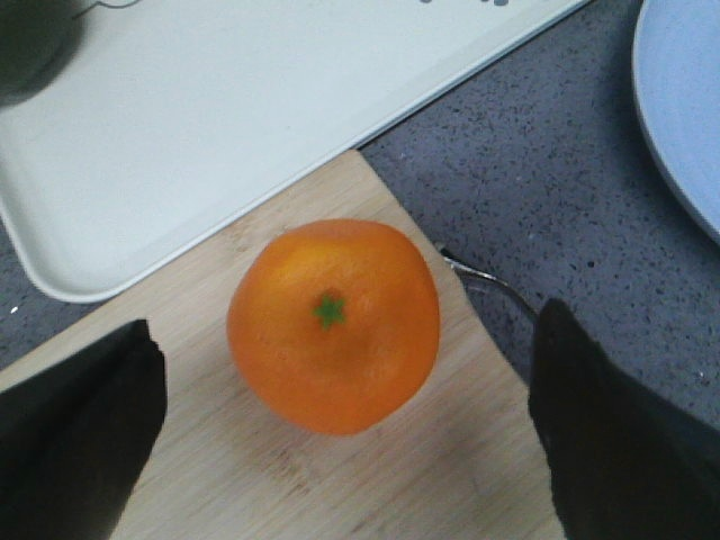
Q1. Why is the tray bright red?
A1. The tray isn't red; it's white.

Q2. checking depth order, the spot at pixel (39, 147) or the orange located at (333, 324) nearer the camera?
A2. orange located at (333, 324)

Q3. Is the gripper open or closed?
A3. It's open.

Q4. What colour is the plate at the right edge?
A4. The plate is light blue.

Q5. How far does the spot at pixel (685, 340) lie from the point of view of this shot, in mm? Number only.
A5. 231

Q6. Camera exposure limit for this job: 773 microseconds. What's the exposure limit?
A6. 773 microseconds.

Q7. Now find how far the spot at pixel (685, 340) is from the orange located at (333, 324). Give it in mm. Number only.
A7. 154

